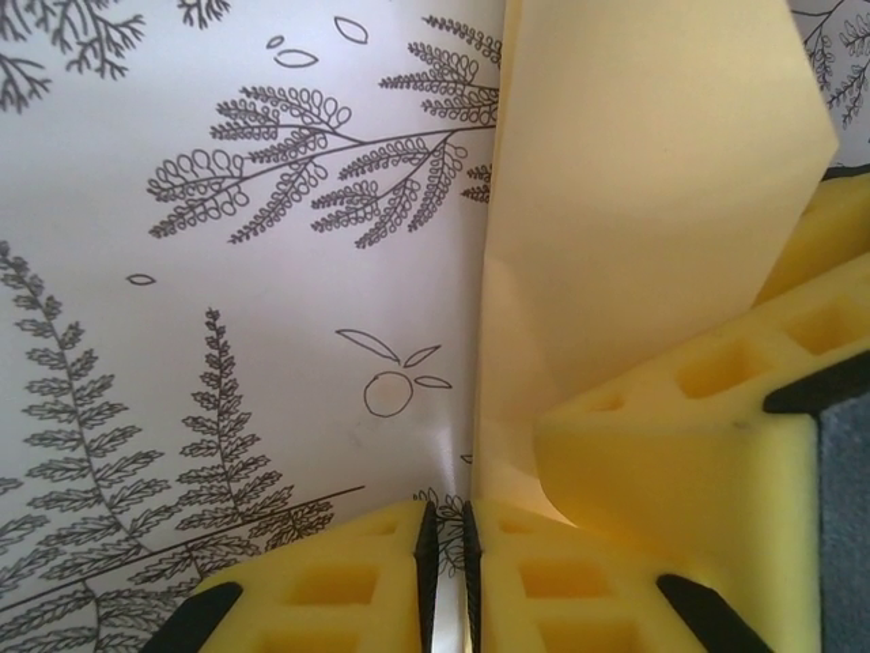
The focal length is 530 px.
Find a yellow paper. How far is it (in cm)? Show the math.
Location: (669, 142)
Edge pixels: (487, 242), (771, 267)
Span in the image = √((771 - 487)² + (267 - 242)²) = 285 px
Actual span ≈ 4.5 cm
Distance = focal length × actual span / span in the image = 530 × 4.5 / 285 = 8.4 cm
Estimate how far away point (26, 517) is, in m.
0.070
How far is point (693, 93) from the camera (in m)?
0.077
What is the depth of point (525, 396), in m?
0.095
